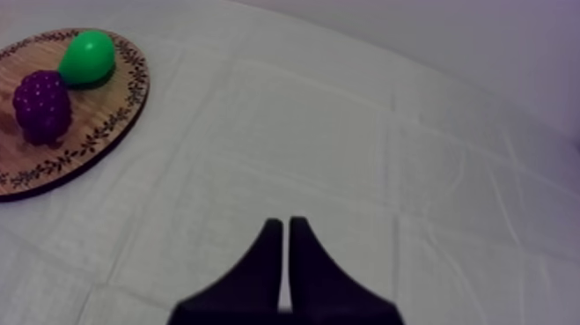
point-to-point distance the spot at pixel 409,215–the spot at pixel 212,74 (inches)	11.6
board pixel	117,117
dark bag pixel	no dark bag in this image
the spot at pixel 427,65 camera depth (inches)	23.6
